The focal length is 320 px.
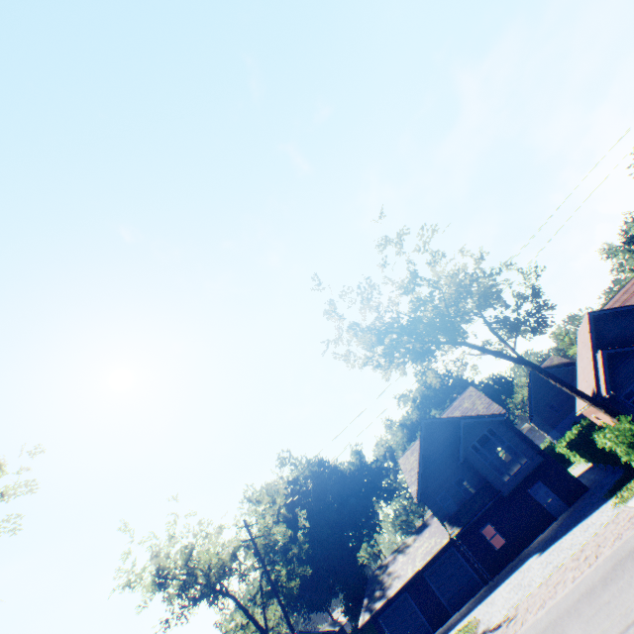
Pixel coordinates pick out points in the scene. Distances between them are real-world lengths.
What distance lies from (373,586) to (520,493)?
16124 millimetres

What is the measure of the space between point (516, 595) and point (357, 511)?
4417 centimetres

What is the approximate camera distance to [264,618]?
2650cm

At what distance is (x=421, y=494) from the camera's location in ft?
92.2

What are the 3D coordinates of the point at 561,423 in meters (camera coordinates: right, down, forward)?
(37.62, 16.41, 48.84)

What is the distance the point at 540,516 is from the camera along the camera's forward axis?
23703 millimetres

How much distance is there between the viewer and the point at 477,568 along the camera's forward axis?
80.0 ft

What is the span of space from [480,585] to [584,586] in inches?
640

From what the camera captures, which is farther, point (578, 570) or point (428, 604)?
point (428, 604)

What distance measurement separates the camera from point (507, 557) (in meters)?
23.8

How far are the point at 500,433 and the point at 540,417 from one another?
32783 millimetres

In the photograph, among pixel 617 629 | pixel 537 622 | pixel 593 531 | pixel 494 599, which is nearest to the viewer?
pixel 617 629

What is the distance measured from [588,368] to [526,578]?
16.9 metres

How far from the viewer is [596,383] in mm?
24359

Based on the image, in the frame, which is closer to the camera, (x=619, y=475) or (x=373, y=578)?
(x=619, y=475)

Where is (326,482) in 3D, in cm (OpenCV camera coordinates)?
(160, 2815, 5378)

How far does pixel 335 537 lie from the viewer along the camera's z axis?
5219cm

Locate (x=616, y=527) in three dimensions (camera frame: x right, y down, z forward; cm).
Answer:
(1298, 912, 1373)

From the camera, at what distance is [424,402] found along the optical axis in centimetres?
6712

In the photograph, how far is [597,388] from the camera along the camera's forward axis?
24234 millimetres

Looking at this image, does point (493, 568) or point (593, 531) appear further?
point (493, 568)

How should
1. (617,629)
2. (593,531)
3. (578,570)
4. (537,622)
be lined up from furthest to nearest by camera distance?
(593,531) > (578,570) > (537,622) > (617,629)

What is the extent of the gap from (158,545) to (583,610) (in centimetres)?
2810
